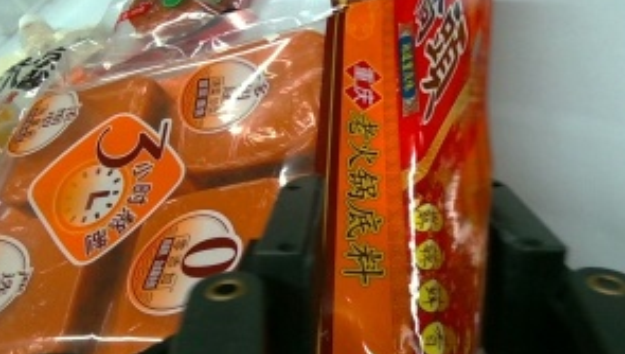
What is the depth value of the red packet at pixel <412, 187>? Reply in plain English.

136 millimetres or so.

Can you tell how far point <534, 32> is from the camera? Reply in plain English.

Point <534, 32> sits about 165 millimetres away.

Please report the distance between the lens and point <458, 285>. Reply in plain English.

The depth is 99 millimetres.

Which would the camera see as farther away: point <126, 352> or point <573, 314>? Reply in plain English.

Point <126, 352> is the farther one.

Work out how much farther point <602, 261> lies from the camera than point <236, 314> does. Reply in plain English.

by 51 millimetres

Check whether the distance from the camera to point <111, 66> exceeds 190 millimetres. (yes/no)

Yes.

